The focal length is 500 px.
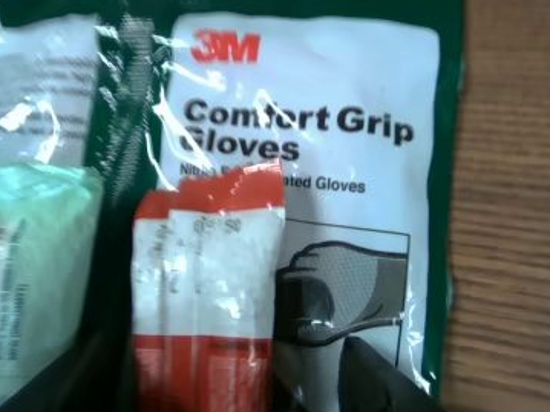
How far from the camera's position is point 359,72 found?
0.11m

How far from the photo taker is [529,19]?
0.12 metres

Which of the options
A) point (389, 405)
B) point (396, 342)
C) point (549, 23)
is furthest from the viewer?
point (549, 23)

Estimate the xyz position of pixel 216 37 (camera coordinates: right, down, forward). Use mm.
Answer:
(-14, -40, 116)

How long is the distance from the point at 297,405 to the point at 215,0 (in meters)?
0.09

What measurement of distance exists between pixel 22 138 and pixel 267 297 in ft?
0.25

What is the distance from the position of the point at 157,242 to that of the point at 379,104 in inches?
2.18

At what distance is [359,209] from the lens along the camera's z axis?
0.10 metres

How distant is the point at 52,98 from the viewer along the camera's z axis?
121mm

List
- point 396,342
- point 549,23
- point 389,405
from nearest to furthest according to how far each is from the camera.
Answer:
point 389,405, point 396,342, point 549,23

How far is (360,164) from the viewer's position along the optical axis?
0.342 feet

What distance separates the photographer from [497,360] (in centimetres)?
10.5

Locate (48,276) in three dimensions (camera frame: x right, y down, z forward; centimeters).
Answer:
(-4.4, 1.4, 9.2)

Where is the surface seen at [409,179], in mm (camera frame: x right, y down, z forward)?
(27, -5, 104)

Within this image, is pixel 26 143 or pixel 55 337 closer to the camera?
pixel 55 337

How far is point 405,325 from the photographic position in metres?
0.10

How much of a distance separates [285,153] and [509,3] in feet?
0.22

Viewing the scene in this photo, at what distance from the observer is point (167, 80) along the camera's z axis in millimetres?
116

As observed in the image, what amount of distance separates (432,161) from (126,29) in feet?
0.27

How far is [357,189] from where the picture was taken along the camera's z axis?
10.3 cm

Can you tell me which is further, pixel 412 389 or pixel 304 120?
pixel 304 120

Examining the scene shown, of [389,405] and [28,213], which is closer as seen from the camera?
[389,405]
